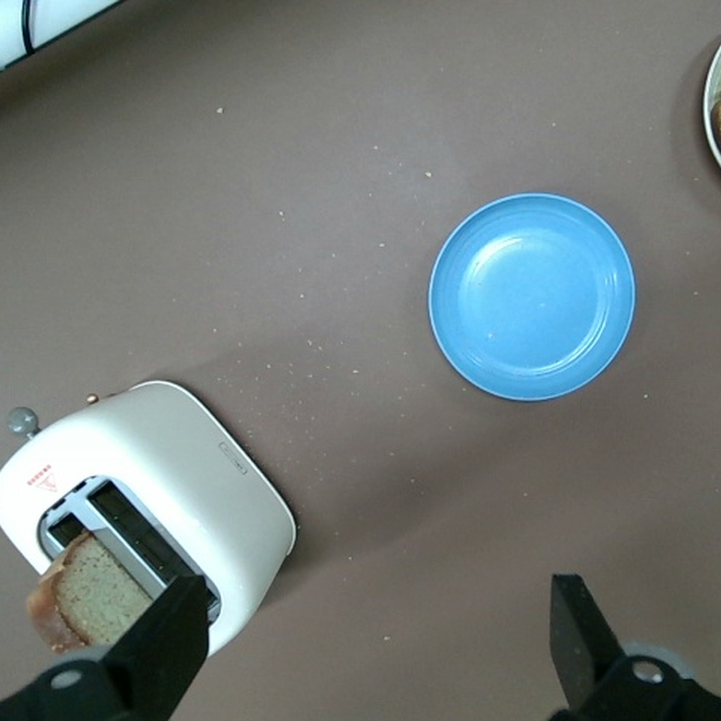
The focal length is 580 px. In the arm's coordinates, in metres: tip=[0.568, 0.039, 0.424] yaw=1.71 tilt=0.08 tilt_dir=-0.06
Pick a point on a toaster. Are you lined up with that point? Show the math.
Toaster: pixel (140, 469)
Going straight down, the gripper lands at: (414, 359)
Error right in the image ≈ -0.208 m
Error up in the image ≈ -0.058 m
Image right, in the arm's axes = (cos(yaw), sin(yaw)) = (cos(1.71), sin(1.71)) = (-0.139, 0.990)
Image up, in the arm's axes = (-sin(yaw), cos(yaw)) = (-0.990, -0.139)
Move = error right × image right + error up × image up = -0.208 × (-0.139, 0.990) + (-0.058) × (-0.990, -0.139) = (0.086, -0.198) m
New position = tip + move = (0.568, 0.039) + (0.086, -0.198) = (0.654, -0.159) m
Length of the move = √(0.086² + (-0.198)²) = 0.216 m
Lined up (within 0.02 m)? 0.216 ≥ 0.02, so no
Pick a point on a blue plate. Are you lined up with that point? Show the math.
Blue plate: pixel (530, 284)
Going straight down, the gripper lands at: (414, 359)
Error right in the image ≈ 0.116 m
Error up in the image ≈ 0.073 m
Image right, in the arm's axes = (cos(yaw), sin(yaw)) = (cos(1.71), sin(1.71)) = (-0.139, 0.990)
Image up, in the arm's axes = (-sin(yaw), cos(yaw)) = (-0.990, -0.139)
Move = error right × image right + error up × image up = 0.116 × (-0.139, 0.990) + 0.073 × (-0.990, -0.139) = (-0.088, 0.105) m
New position = tip + move = (0.568, 0.039) + (-0.088, 0.105) = (0.480, 0.144) m
Length of the move = √((-0.088)² + 0.105²) = 0.137 m
Lined up (within 0.02 m)? 0.137 ≥ 0.02, so no
